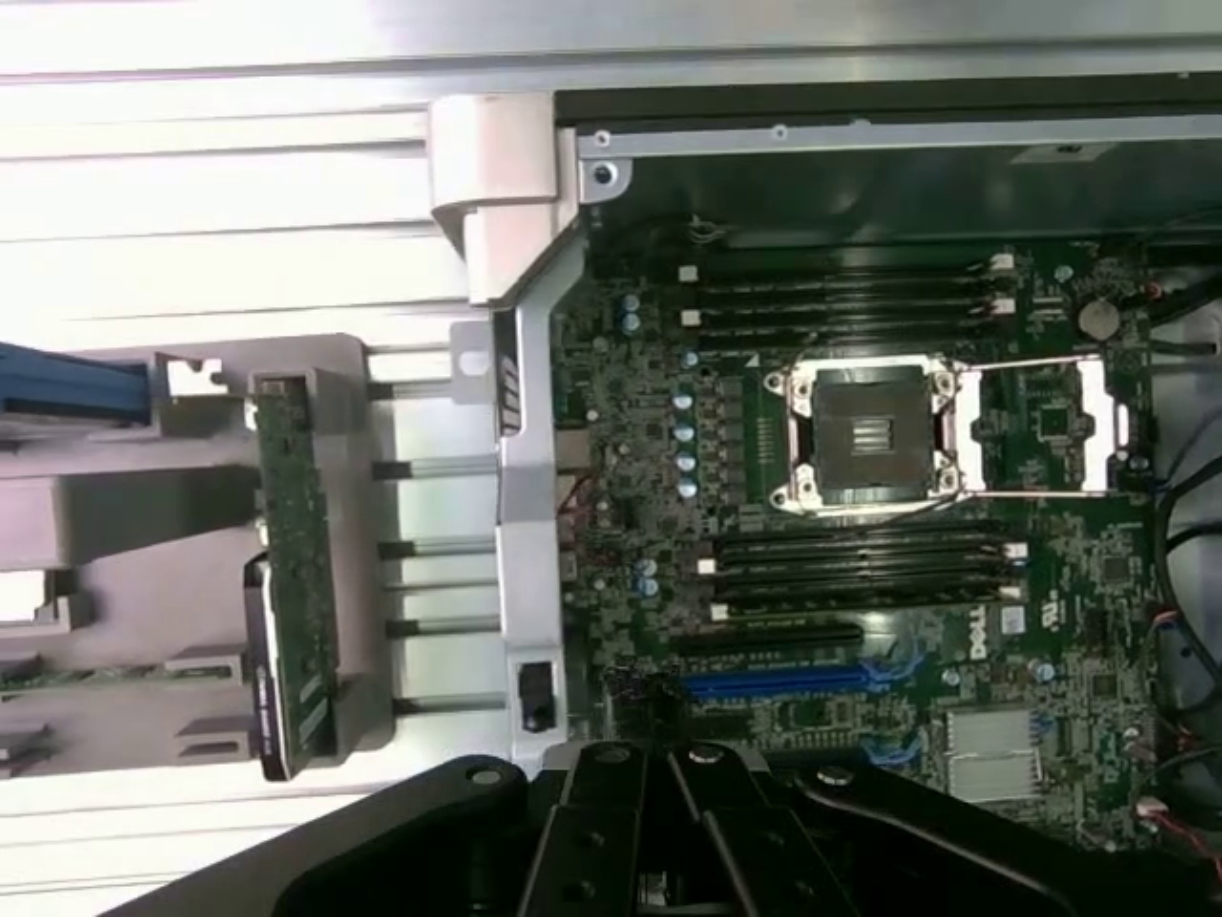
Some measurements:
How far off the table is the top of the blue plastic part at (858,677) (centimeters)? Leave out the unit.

2.9

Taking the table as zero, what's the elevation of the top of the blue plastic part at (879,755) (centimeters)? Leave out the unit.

2.5

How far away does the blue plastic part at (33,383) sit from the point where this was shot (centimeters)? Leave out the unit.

26.4

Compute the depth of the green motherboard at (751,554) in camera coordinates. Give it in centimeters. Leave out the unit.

35.8

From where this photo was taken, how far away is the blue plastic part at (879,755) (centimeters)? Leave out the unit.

36.2

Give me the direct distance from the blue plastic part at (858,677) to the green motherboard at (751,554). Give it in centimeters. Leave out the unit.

7.9

